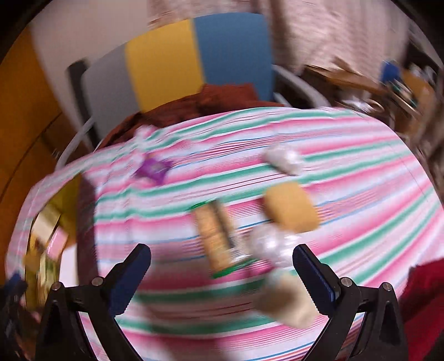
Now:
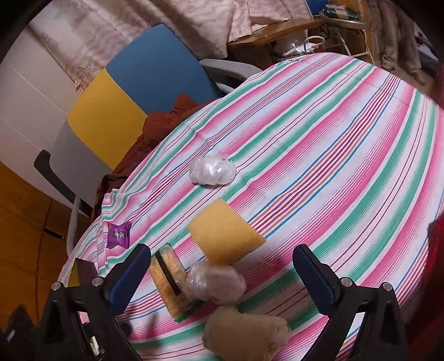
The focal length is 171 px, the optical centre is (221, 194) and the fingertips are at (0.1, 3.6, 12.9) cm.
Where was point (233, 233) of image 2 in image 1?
[307, 210]
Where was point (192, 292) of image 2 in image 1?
[254, 249]
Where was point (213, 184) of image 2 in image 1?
[285, 169]
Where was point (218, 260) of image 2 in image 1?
[290, 227]
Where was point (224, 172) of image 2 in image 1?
[298, 165]
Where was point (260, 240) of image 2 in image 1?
[316, 225]
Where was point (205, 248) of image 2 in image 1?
[279, 214]
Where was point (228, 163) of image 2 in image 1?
[302, 161]
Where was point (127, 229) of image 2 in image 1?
[168, 168]
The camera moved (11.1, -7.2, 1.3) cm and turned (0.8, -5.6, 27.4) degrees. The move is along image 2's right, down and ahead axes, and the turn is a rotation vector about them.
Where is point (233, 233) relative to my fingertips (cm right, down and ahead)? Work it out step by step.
Match in image 1: (307, 210)
Lens distortion: too large to triangulate
Depth by eye ≈ 17.1 cm
Right of the camera = (x - centre x) · depth / focal length = (233 - 221) · 17.1 / 171 = 1.2 cm
Down from the camera = (y - centre y) · depth / focal length = (233 - 194) · 17.1 / 171 = 3.9 cm
From the fingertips = (right, down, depth) - fingertips = (1.2, 3.9, 17.1) - (0.1, 3.6, 12.9) = (1.1, 0.3, 4.2) cm
Between the fingers? no
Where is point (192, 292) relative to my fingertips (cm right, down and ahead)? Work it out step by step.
Match in image 1: (254, 249)
Lens distortion: too large to triangulate
Depth by eye ≈ 17.1 cm
Right of the camera ≈ -3.3 cm
Down from the camera ≈ 11.3 cm
From the fingertips = (right, down, depth) - fingertips = (-3.3, 11.3, 17.1) - (0.1, 3.6, 12.9) = (-3.4, 7.7, 4.2) cm
Between the fingers? no
